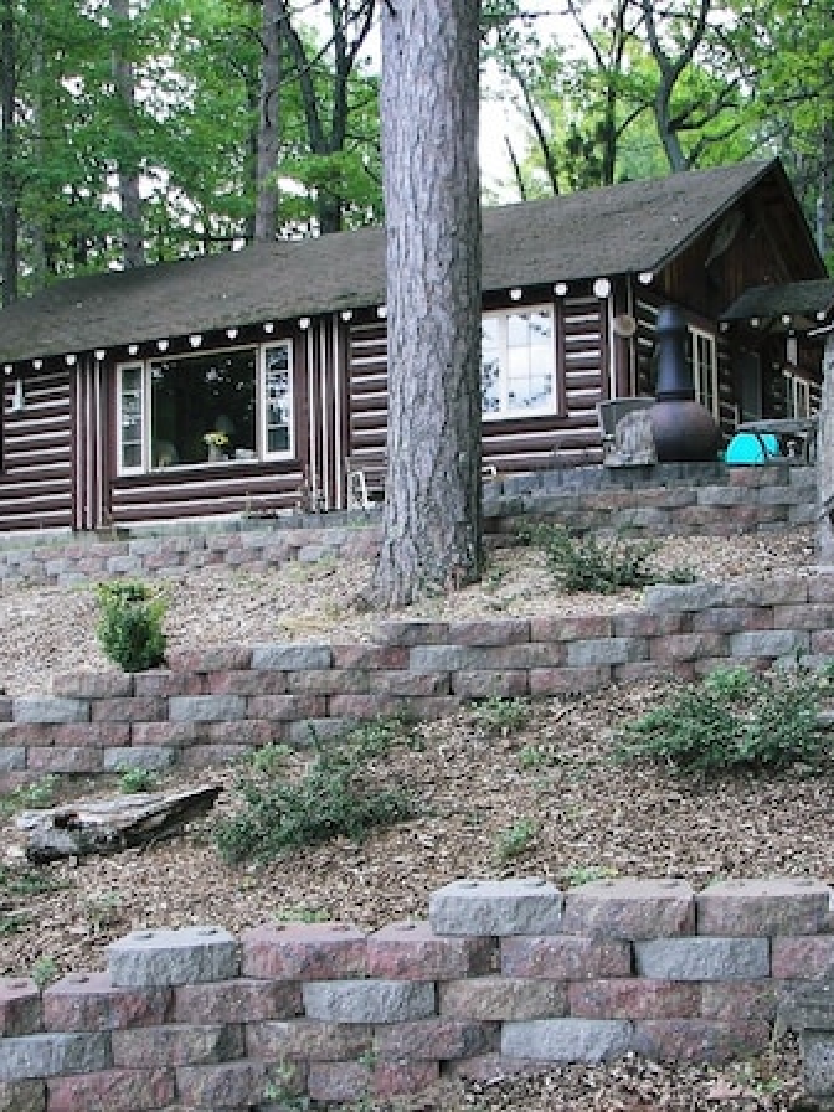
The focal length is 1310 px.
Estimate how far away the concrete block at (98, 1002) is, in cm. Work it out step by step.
Opposite edges: (42, 1005), (171, 998)
True size ≈ 37.4 cm
Apparent size = √((171 − 42)² + (1005 − 998)²) = 129 px
Depth = focal length × true size / apparent size = 1310 × 37.4 / 129 = 379.8 cm
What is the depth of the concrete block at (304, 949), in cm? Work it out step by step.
Opposite edges: (242, 954), (366, 951)
True size ≈ 35.6 cm
Apparent size = √((366 − 242)² + (954 − 951)²) = 124 px
Depth = focal length × true size / apparent size = 1310 × 35.6 / 124 = 376.1 cm
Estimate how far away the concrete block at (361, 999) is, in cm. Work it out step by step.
Opposite edges: (302, 1001), (435, 1001)
True size ≈ 37.5 cm
Apparent size = 435 − 302 = 133 px
Depth = focal length × true size / apparent size = 1310 × 37.5 / 133 = 369.4 cm
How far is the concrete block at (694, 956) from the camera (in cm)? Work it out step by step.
Opposite edges: (636, 958), (769, 958)
True size ≈ 35.0 cm
Apparent size = 769 − 636 = 133 px
Depth = focal length × true size / apparent size = 1310 × 35.0 / 133 = 344.7 cm
